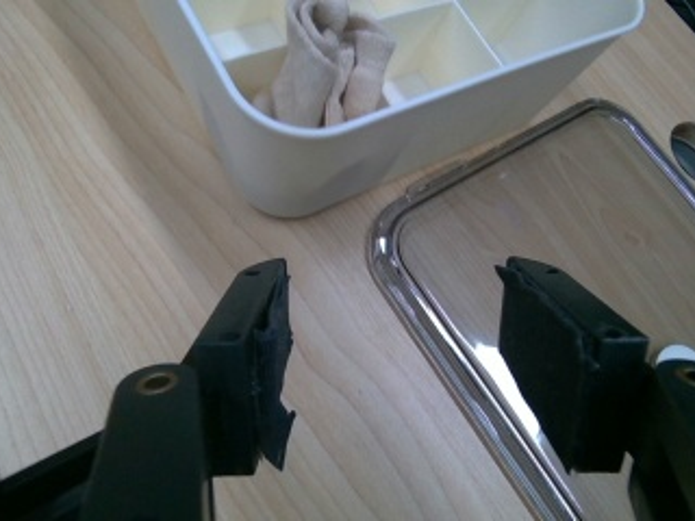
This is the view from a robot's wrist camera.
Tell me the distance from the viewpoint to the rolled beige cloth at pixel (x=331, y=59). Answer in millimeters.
168 mm

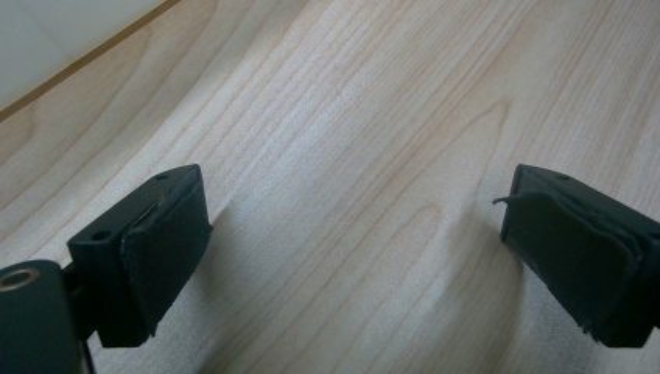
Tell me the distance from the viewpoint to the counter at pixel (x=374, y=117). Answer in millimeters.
116 mm

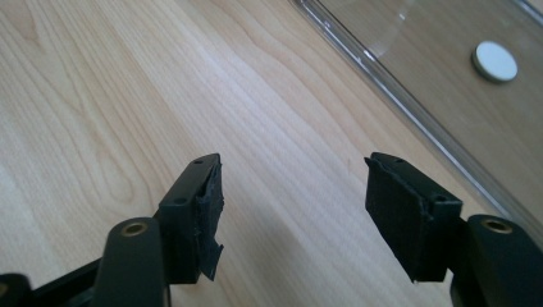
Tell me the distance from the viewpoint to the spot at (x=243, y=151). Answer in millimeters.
152 mm

